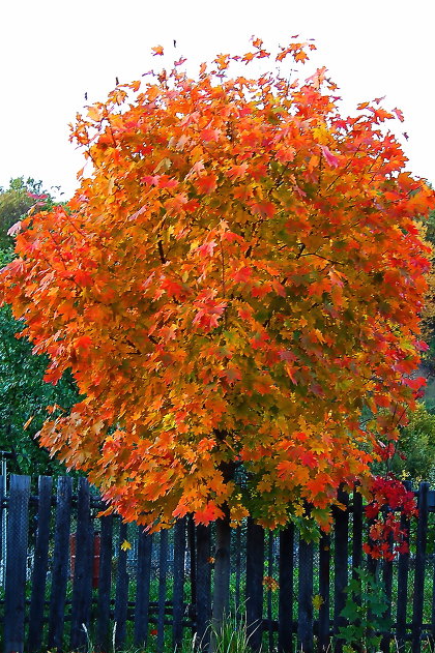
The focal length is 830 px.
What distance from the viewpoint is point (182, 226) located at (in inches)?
231

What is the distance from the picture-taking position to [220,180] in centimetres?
581

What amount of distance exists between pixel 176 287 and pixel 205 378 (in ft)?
2.48

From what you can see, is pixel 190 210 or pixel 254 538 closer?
pixel 190 210

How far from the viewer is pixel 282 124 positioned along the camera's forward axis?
5.90 m

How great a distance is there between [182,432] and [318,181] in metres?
2.02

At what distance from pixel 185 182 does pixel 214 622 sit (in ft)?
12.4

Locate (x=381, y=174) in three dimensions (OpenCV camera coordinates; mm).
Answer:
(1166, -1081, 5919)

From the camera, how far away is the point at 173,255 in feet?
20.2

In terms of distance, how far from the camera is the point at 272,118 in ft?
19.7

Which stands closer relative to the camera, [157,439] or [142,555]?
[157,439]

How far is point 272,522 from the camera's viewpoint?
6862 mm

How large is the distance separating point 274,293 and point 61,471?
26.8 feet

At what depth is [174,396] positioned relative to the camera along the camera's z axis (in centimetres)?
597

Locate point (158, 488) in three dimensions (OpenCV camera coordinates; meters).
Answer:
(-0.43, 1.20, 6.11)

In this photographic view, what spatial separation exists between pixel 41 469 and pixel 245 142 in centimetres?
884

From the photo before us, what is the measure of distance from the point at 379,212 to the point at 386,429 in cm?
198

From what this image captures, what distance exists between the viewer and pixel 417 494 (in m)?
7.93

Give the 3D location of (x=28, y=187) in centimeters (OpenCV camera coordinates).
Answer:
(-931, -683, 4118)

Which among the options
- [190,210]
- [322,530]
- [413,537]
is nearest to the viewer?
[190,210]

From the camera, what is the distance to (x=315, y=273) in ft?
18.6

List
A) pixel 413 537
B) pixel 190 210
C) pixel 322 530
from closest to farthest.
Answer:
pixel 190 210, pixel 322 530, pixel 413 537

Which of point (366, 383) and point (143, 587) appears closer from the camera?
point (366, 383)
